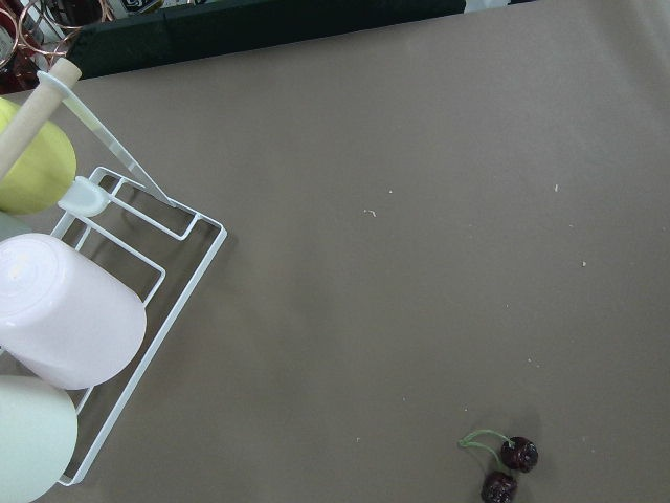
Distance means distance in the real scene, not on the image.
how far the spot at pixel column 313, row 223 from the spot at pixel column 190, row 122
Around 15.6 cm.
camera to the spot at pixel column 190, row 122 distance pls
Around 45.9 cm.
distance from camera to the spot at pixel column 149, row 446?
Around 37.4 cm.
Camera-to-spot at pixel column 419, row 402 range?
Around 38.1 cm.
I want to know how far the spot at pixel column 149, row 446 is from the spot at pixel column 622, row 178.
Around 45.8 cm.
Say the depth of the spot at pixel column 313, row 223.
Around 42.6 cm.
